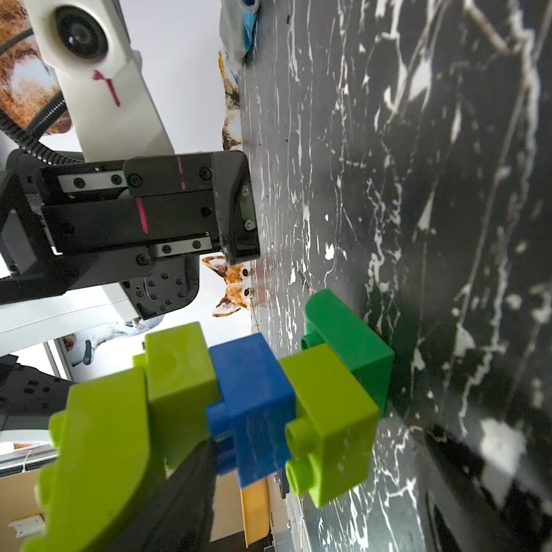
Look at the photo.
Prompt: If I wanted my jaws lined up with the lime green lego brick at <181, 376>, how far would I slide sideways?
A) right by 1.5 inches
B) left by 1.5 inches
Response: B

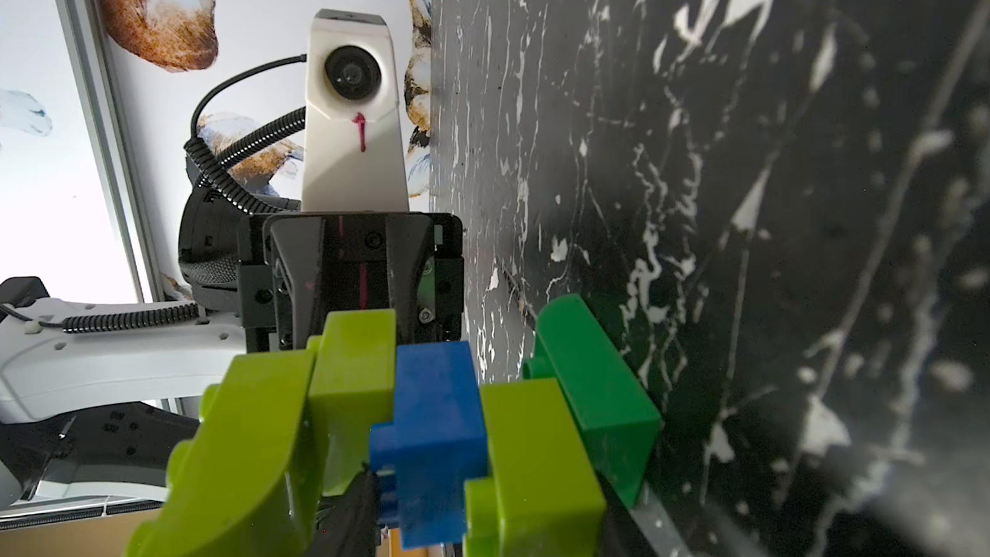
Prompt: If I wanted my jaws lined up with the lime green lego brick at <536, 507>, how far would I slide sideways?
Response: right by 0.3 inches

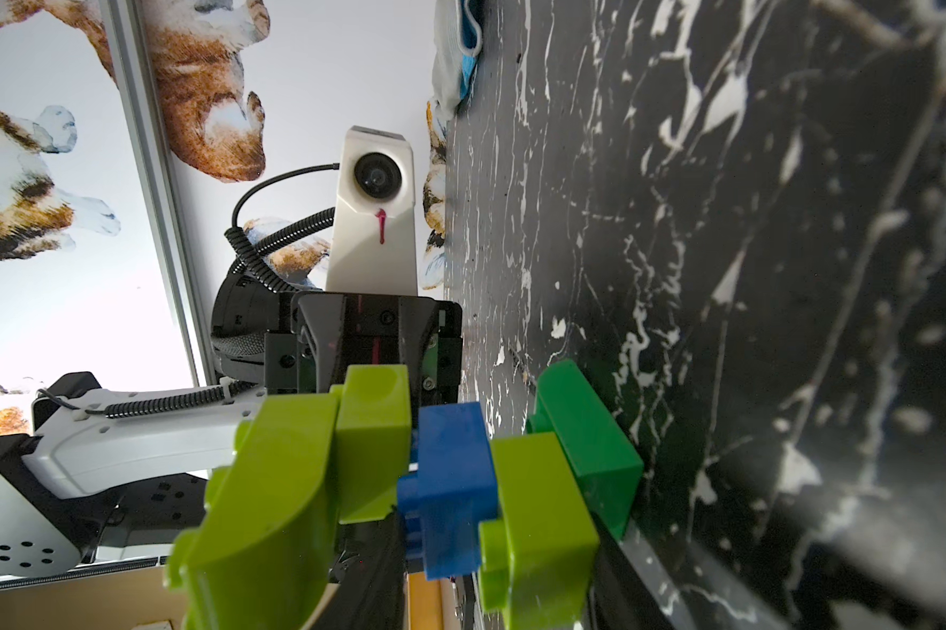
Prompt: If I wanted my jaws lined up with the blue brick at <447, 497>, how far would I slide sideways?
Response: left by 0.5 inches

